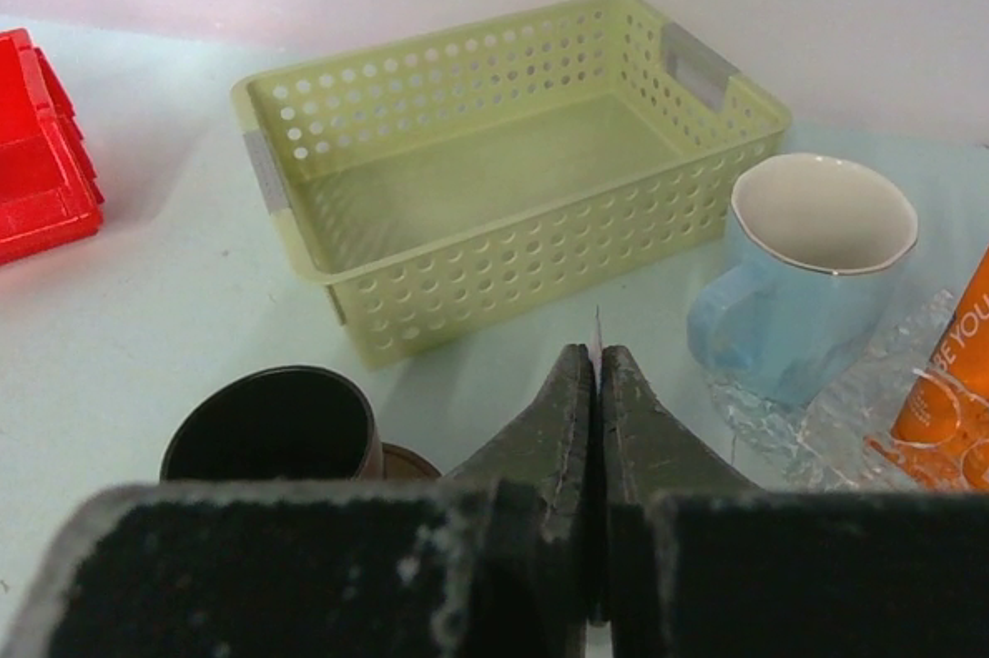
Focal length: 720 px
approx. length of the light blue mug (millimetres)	121
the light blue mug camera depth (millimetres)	295
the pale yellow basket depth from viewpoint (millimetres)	522
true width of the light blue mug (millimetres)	74
